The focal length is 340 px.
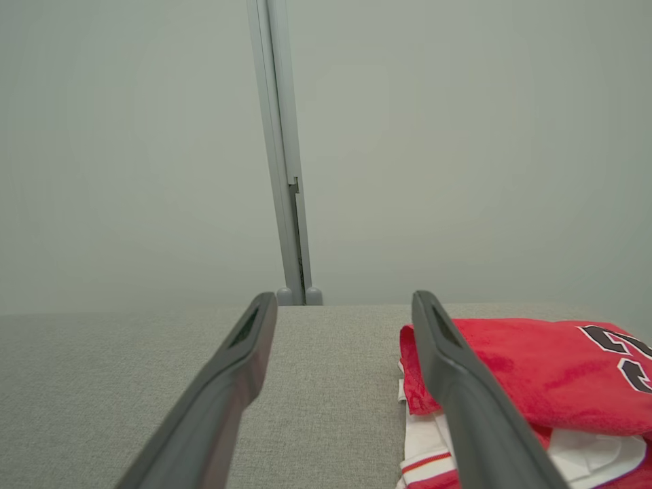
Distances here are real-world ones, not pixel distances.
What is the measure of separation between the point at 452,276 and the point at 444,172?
0.240 m

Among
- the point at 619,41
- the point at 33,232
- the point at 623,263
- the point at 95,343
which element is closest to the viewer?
the point at 95,343

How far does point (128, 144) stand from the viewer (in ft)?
2.446

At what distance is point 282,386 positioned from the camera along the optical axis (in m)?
0.303

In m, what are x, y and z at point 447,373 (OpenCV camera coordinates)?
(0.030, 0.032, 0.079)

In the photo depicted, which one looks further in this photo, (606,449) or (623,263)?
(623,263)

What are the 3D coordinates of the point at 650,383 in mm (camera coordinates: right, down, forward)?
(231, 98, 216)

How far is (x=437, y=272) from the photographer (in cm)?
77.0

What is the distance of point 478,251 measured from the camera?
2.448 ft

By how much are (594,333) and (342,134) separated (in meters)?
0.562

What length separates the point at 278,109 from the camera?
2.310 ft

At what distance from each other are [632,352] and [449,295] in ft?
1.799

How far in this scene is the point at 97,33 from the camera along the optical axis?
0.684m

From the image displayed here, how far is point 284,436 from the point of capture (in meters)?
0.248

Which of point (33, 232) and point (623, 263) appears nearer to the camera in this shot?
point (623, 263)

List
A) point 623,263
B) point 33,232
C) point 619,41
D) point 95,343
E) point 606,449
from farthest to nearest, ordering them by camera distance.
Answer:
point 33,232
point 623,263
point 619,41
point 95,343
point 606,449

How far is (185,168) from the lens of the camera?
75.1 cm

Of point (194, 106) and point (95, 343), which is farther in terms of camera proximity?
point (194, 106)

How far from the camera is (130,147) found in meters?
0.747

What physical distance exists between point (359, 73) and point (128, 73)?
0.464 m

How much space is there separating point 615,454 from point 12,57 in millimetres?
1105

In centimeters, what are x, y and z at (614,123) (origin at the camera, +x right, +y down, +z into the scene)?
(56.7, -24.0, 64.2)

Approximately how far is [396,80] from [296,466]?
0.658m
